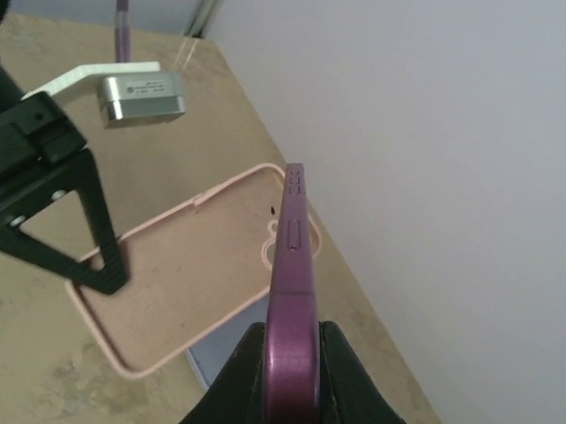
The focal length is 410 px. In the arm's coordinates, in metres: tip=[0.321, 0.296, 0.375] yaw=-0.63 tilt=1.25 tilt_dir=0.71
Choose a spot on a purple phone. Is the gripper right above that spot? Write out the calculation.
Purple phone: pixel (292, 366)
Going straight down, the gripper lands: below the picture
Error right in the picture ~ -0.014 m
Error up in the picture ~ -0.014 m (as if seen from straight overhead; perspective puts the point's pixel above the landing spot)
Picture right, in the arm's axes = (cos(yaw), sin(yaw)) = (cos(-0.63), sin(-0.63)) = (0.808, -0.589)
Picture up, in the arm's axes = (-sin(yaw), cos(yaw)) = (0.589, 0.808)
Move = error right * picture right + error up * picture up = -0.014 * (0.808, -0.589) + (-0.014) * (0.589, 0.808) = (-0.020, -0.003) m
Goal = tip + move = (0.321, 0.296) + (-0.020, -0.003) = (0.301, 0.293) m
Distance to move = sqrt((-0.020)**2 + (-0.003)**2) = 0.02022 m
Lined up (within 0.02 m)? 0.02022 >= 0.02, so no
